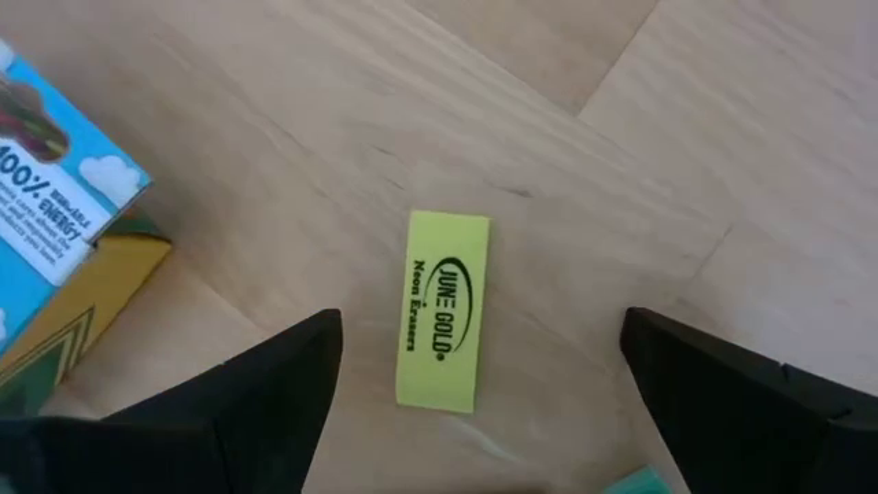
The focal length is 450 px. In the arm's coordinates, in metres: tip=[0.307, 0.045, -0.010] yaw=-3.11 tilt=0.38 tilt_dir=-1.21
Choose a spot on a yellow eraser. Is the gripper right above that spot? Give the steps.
Yellow eraser: pixel (445, 309)
Spot straight below the gripper: (483, 325)
Offset right in the picture ≈ -0.010 m
Offset up in the picture ≈ 0.004 m
Picture right, in the arm's axes = (cos(yaw), sin(yaw)) = (cos(-3.11), sin(-3.11)) = (-1.000, -0.032)
Picture up, in the arm's axes = (-sin(yaw), cos(yaw)) = (0.032, -1.000)
Move = offset right × picture right + offset up × picture up = -0.010 × (-1.000, -0.032) + 0.004 × (0.032, -1.000) = (0.010, -0.004) m
New position = tip + move = (0.307, 0.045) + (0.010, -0.004) = (0.317, 0.041) m
Distance to move = √(0.010² + (-0.004)²) = 0.011 m
Lined up (within 0.02 m)? 0.011 < 0.02, so yes
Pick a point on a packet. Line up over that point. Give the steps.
Packet: pixel (56, 235)
Spot straight below the gripper: (483, 325)
Offset right in the picture ≈ -0.091 m
Offset up in the picture ≈ 0.022 m
Picture right, in the arm's axes = (cos(yaw), sin(yaw)) = (cos(-3.11), sin(-3.11)) = (-1.000, -0.032)
Picture up, in the arm's axes = (-sin(yaw), cos(yaw)) = (0.032, -1.000)
Move = offset right × picture right + offset up × picture up = -0.091 × (-1.000, -0.032) + 0.022 × (0.032, -1.000) = (0.092, -0.019) m
New position = tip + move = (0.307, 0.045) + (0.092, -0.019) = (0.399, 0.026) m
Distance to move = √(0.092² + (-0.019)²) = 0.094 m
Already lined up (within 0.02 m)? 0.094 ≥ 0.02, so no
